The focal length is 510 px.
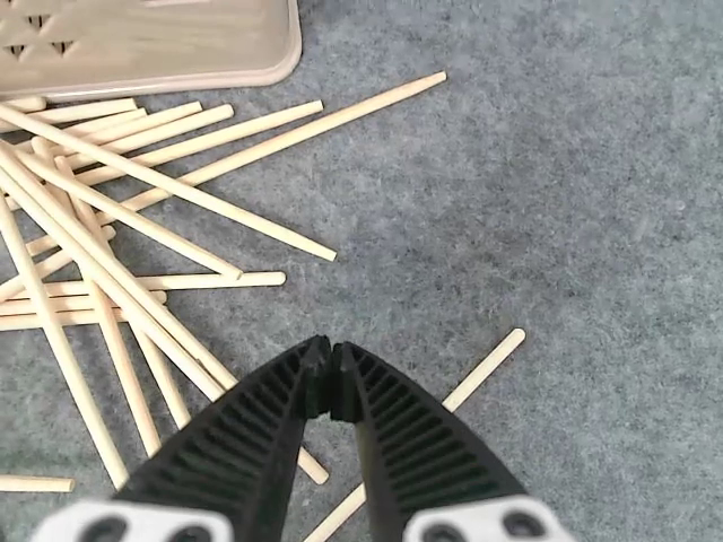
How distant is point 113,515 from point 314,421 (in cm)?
13.7

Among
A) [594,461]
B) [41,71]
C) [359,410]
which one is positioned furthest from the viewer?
[594,461]

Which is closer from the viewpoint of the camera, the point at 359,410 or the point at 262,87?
the point at 359,410

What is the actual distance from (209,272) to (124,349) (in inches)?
1.70

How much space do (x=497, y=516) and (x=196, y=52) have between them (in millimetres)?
189

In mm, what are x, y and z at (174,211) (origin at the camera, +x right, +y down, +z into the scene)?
(-82, -25, 211)

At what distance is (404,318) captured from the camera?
0.701 ft

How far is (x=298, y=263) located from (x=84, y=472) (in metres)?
0.115

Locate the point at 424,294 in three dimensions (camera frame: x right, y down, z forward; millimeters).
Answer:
(22, 10, 216)

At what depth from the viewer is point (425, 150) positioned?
0.223 m

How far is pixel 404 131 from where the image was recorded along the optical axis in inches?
8.78

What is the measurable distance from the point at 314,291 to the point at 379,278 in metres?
0.028

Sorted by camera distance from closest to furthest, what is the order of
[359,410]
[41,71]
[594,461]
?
[359,410]
[41,71]
[594,461]

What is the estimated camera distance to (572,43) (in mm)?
234

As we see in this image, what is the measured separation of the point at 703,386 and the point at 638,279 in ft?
0.175

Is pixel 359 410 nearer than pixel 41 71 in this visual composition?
Yes

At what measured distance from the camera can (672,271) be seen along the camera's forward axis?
0.225m

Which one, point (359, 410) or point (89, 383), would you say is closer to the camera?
point (359, 410)

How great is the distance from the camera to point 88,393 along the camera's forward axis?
19.4 cm

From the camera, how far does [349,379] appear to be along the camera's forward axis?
118 millimetres

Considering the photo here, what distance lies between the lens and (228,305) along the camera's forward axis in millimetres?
209

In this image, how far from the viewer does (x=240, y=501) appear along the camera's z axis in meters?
0.079

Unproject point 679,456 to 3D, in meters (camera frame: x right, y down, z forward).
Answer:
(0.130, 0.079, 0.216)
